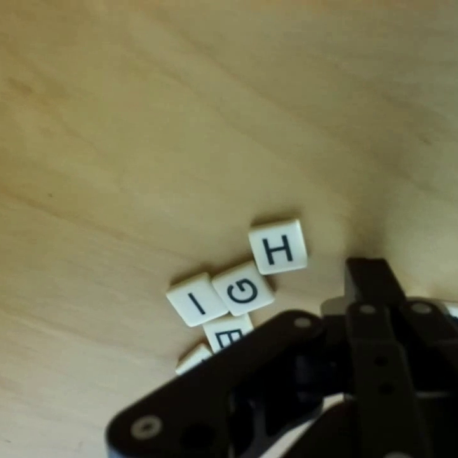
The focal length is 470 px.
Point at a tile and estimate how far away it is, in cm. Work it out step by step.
Location: (277, 237)
Edge pixels: (252, 252), (304, 242)
Size in pixels = √((304 - 252)² + (252 - 242)²) = 53 px
Actual size ≈ 1.9 cm
Depth = focal length × actual size / size in pixels = 470 × 1.9 / 53 = 16.8 cm
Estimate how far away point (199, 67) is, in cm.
14.4
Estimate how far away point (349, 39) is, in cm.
13.8
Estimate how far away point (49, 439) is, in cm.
22.9
